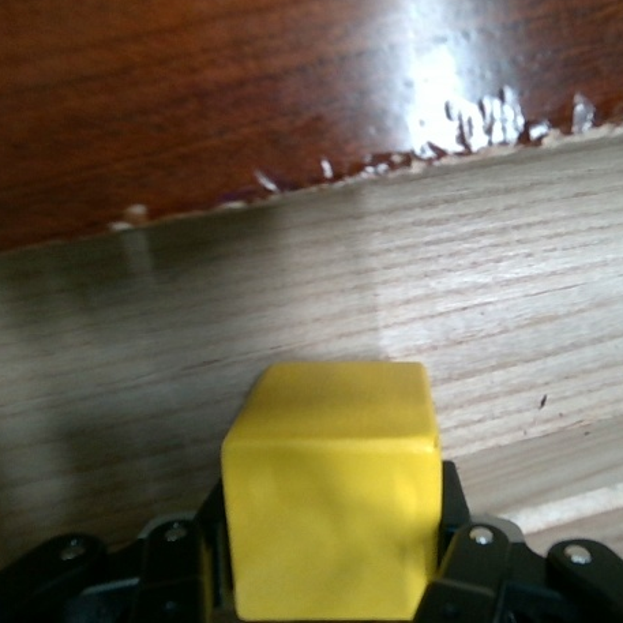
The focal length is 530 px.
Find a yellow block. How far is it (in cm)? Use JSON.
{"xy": [333, 453], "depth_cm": 12.4}
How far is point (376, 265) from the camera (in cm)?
17.9
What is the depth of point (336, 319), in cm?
18.0
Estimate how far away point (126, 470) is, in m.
0.178
